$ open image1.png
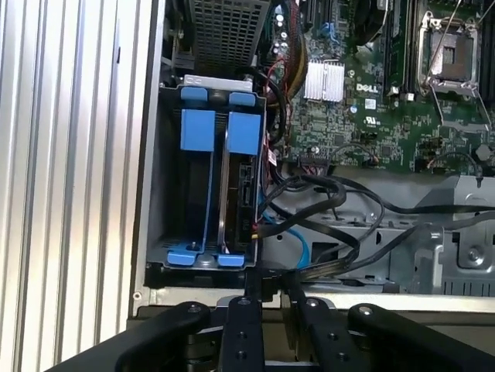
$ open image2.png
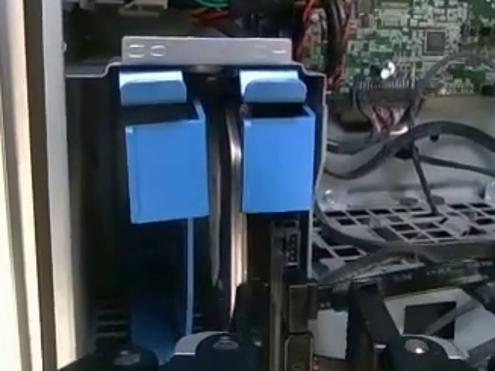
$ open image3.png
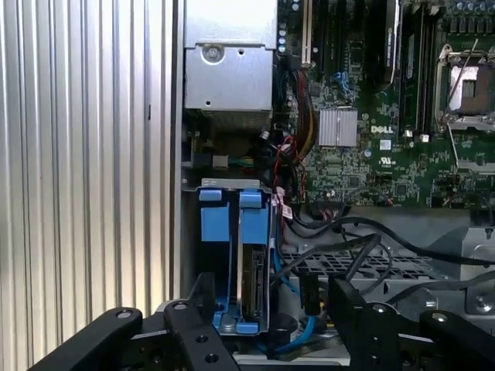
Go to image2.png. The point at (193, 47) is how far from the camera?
The point at (193, 47) lies at roughly 0.150 metres from the camera.
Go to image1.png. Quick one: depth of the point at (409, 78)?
Looking through the camera, the point at (409, 78) is about 0.340 metres away.
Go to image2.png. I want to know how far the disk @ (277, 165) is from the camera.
The distance from the camera to the disk @ (277, 165) is 0.158 metres.
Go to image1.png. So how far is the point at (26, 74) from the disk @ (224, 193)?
As the crow flies, the point at (26, 74) to the disk @ (224, 193) is 0.285 metres.
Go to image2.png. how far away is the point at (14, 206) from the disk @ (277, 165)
From the disk @ (277, 165) to the point at (14, 206) it is 0.193 metres.
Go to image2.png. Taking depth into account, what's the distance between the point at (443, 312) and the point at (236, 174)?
The actual distance between the point at (443, 312) and the point at (236, 174) is close to 0.136 metres.
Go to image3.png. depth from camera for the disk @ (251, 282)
The disk @ (251, 282) has a depth from the camera of 0.240 metres.
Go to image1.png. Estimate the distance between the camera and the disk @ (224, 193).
The disk @ (224, 193) is at a depth of 0.200 metres.
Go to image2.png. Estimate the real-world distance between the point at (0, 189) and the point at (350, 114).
Between the point at (0, 189) and the point at (350, 114), the distance is 0.181 metres.
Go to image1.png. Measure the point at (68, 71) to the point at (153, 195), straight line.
Between the point at (68, 71) and the point at (153, 195), the distance is 0.235 metres.
